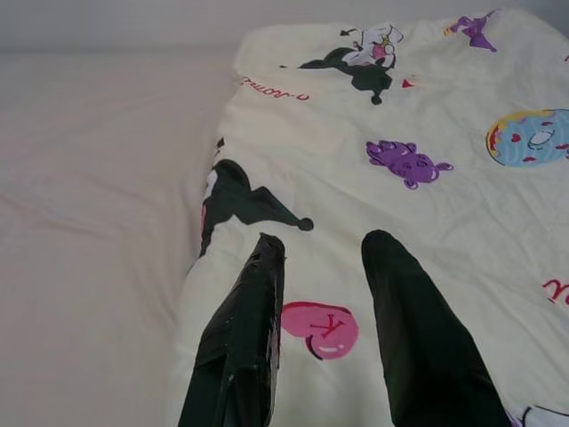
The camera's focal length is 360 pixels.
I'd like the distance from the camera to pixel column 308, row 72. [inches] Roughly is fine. That's 22 inches.
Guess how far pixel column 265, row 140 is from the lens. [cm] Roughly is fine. 47 centimeters or so.
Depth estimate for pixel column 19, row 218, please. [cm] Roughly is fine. About 47 centimeters from the camera.
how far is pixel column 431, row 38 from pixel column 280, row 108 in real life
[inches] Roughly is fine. Somewhere around 12 inches.
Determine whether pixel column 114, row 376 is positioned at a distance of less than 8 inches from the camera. No
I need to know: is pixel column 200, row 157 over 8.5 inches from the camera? Yes
